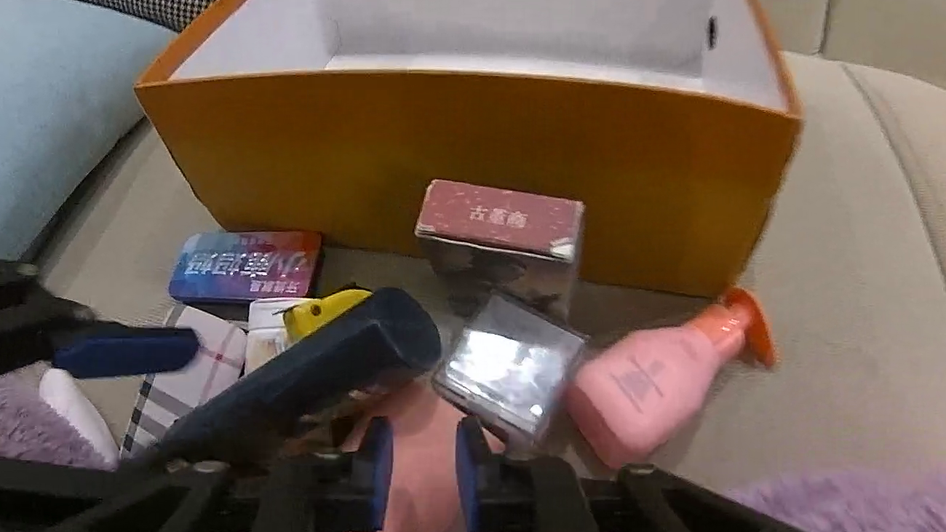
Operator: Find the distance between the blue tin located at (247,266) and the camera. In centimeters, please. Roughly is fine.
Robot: 27
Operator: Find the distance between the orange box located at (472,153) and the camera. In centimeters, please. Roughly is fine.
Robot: 21
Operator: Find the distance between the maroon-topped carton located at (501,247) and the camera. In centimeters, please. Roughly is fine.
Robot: 17
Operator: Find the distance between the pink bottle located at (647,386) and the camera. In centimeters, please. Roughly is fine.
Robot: 18
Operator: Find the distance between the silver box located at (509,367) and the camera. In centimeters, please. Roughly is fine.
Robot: 19
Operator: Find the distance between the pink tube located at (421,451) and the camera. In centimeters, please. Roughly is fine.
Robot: 17
